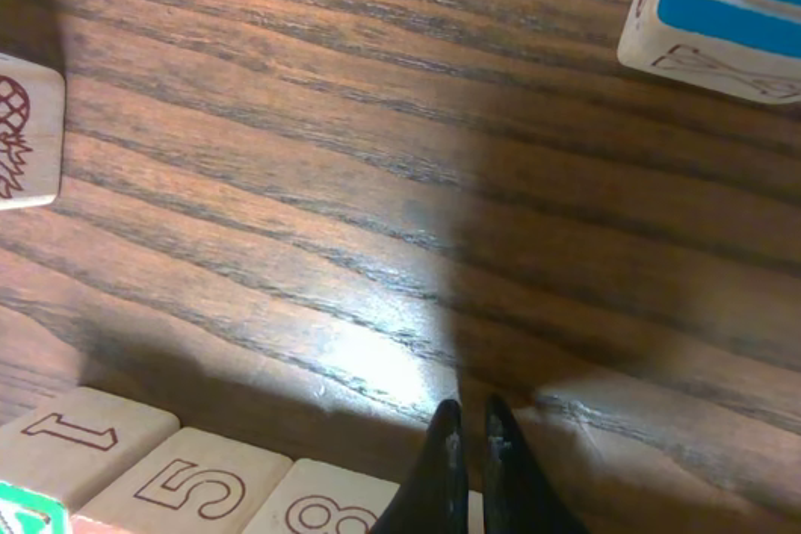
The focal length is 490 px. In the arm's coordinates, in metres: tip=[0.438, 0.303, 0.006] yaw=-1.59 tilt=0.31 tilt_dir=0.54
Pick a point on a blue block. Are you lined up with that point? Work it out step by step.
Blue block: at (779, 34)
Spot straight below the gripper: (465, 412)
Offset right in the picture ~ 0.041 m
Offset up in the picture ~ 0.067 m
Picture right, in the arm's axes = (cos(yaw), sin(yaw)) = (cos(-1.59), sin(-1.59)) = (-0.019, -1.000)
Picture up, in the arm's axes = (-sin(yaw), cos(yaw)) = (1.000, -0.019)
Move = offset right * picture right + offset up * picture up = 0.041 * (-0.019, -1.000) + 0.067 * (1.000, -0.019) = (0.066, -0.042) m
Goal = tip + move = (0.438, 0.303) + (0.066, -0.042) = (0.504, 0.261) m
Distance to move = sqrt(0.066**2 + (-0.042)**2) = 0.078 m
Lined up (within 0.02 m)? 0.078 >= 0.02, so no
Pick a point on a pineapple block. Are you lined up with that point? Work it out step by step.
Pineapple block: at (15, 126)
Spot straight below the gripper: (465, 412)
Offset right in the picture ~ -0.089 m
Offset up in the picture ~ 0.059 m
Picture right, in the arm's axes = (cos(yaw), sin(yaw)) = (cos(-1.59), sin(-1.59)) = (-0.019, -1.000)
Picture up, in the arm's axes = (-sin(yaw), cos(yaw)) = (1.000, -0.019)
Move = offset right * picture right + offset up * picture up = -0.089 * (-0.019, -1.000) + 0.059 * (1.000, -0.019) = (0.061, 0.088) m
Goal = tip + move = (0.438, 0.303) + (0.061, 0.088) = (0.499, 0.391) m
Distance to move = sqrt(0.061**2 + 0.088**2) = 0.107 m
Lined up (within 0.02 m)? 0.107 >= 0.02, so no
